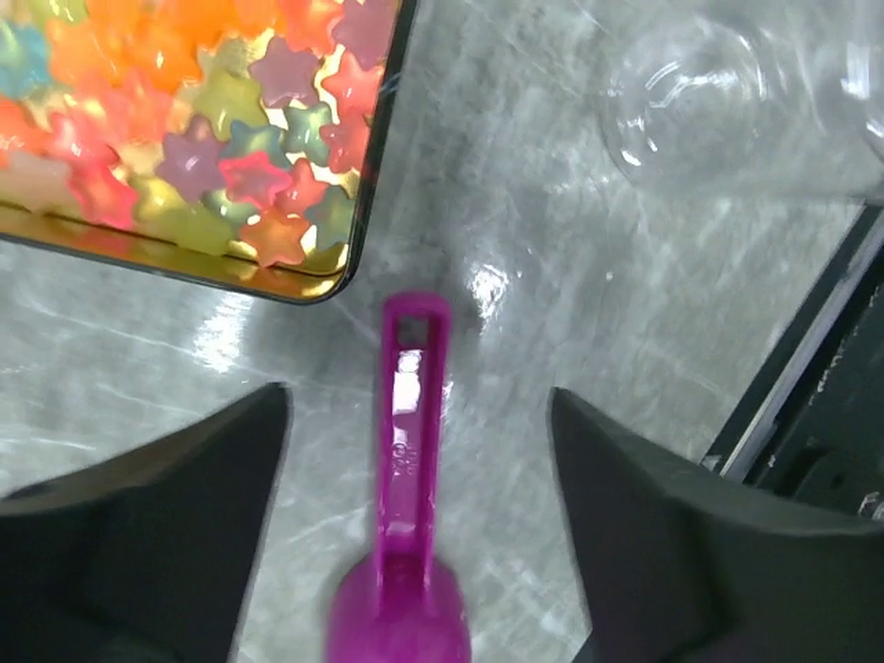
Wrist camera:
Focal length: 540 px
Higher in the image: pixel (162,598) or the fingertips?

The fingertips.

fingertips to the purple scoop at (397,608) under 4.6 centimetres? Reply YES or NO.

NO.

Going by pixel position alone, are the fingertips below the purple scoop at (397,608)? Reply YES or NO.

NO.

